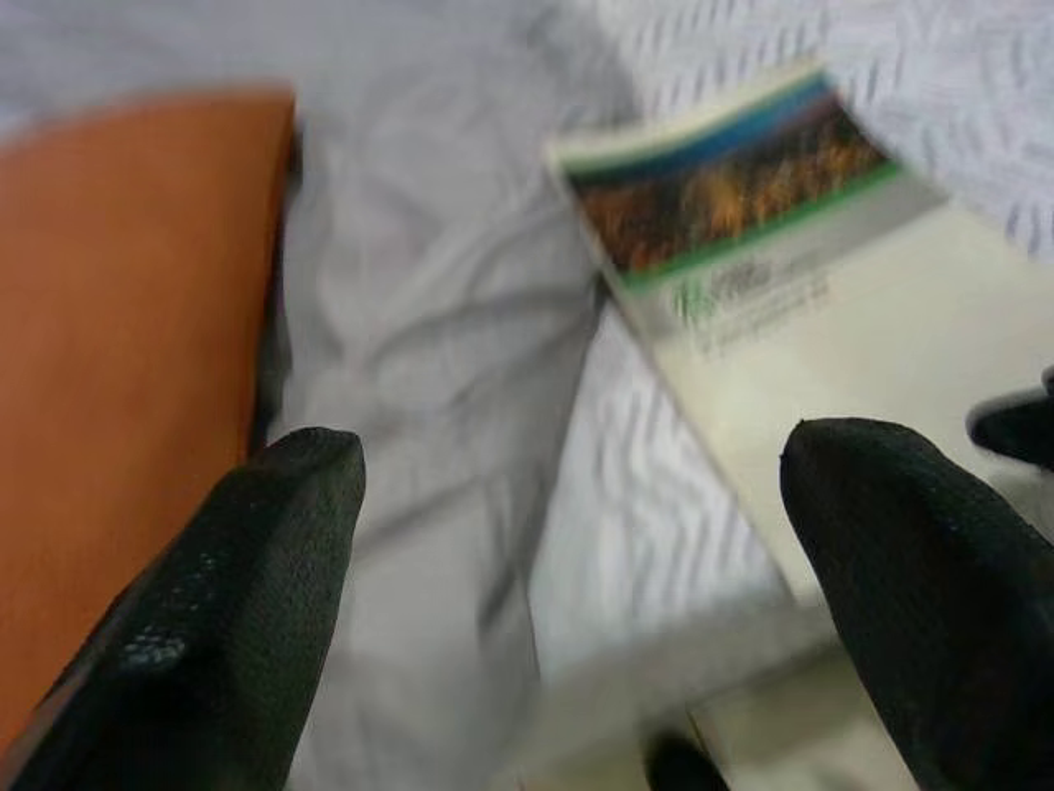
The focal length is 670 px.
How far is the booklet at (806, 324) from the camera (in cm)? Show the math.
Physical size ≈ 20.2 cm
Endpoints: (671, 392), (993, 231)
Size in pixels = sqrt((993 - 671)^2 + (392 - 231)^2) = 360 px
Depth = focal length * physical size / size in pixels = 670 * 20.2 / 360 = 37.6 cm
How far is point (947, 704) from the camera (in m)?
0.064
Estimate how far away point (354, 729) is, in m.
0.272
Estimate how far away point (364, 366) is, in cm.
31.6
